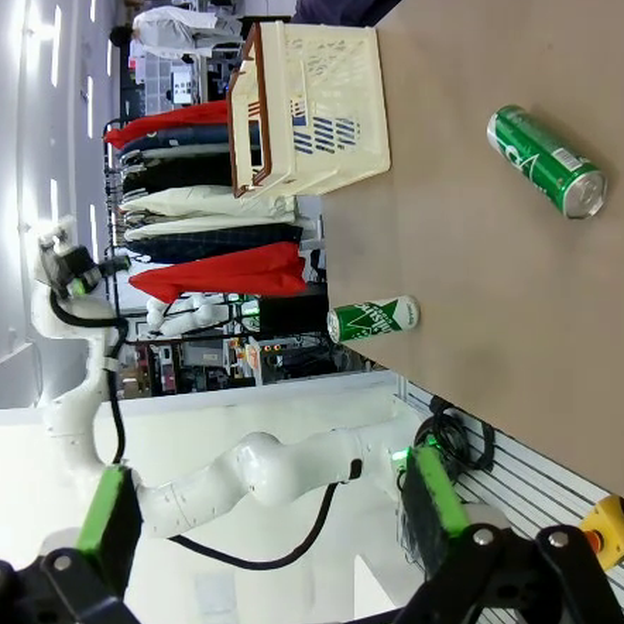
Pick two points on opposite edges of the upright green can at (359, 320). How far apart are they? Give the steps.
True size ~ 13.6 cm
Opposite edges: (328, 326), (416, 311)
Size in the image = sqrt((416 - 328)**2 + (326 - 311)**2) = 89 px
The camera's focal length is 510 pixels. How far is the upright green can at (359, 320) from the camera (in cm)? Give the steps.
Distance = focal length * true size / size in the image = 510 * 13.6 / 89 = 77.9 cm
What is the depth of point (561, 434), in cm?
45.8
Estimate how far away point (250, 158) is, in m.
1.095
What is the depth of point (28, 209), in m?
4.207
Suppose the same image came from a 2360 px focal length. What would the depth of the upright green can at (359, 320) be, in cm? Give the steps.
Distance = focal length * true size / size in the image = 2360 * 13.6 / 89 = 360.6 cm
